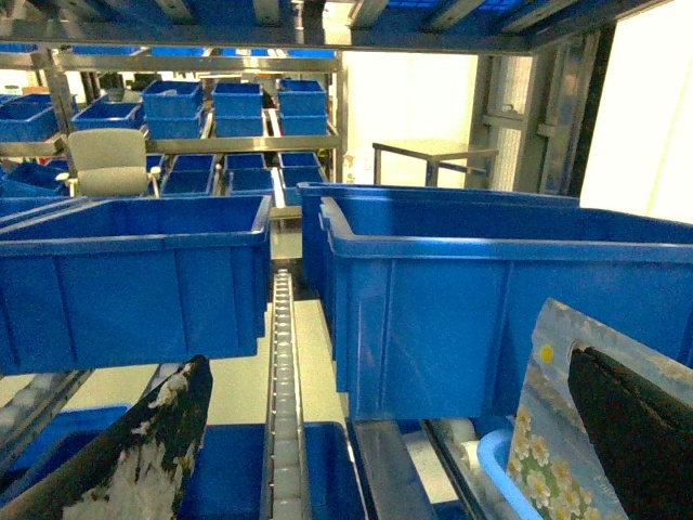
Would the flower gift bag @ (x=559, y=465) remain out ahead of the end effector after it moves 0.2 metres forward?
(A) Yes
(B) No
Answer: B
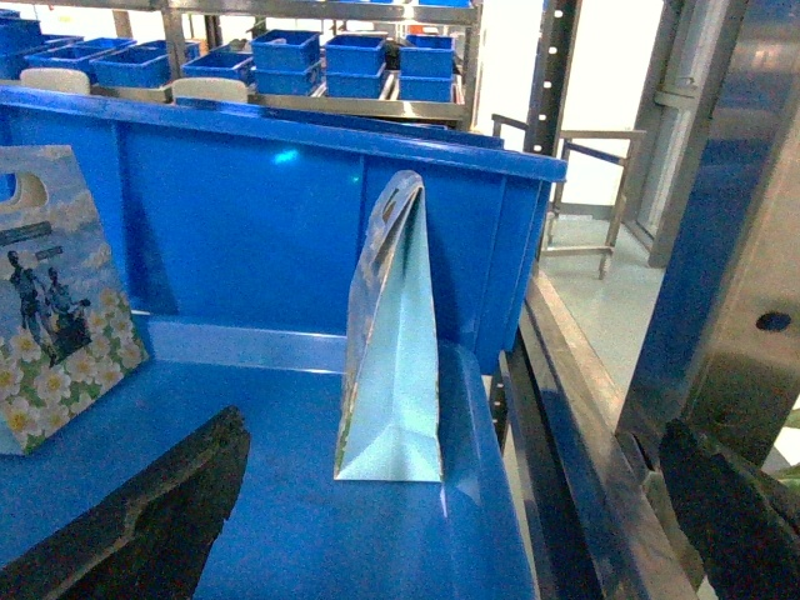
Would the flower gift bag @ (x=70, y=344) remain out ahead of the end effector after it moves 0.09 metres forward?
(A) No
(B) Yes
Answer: B
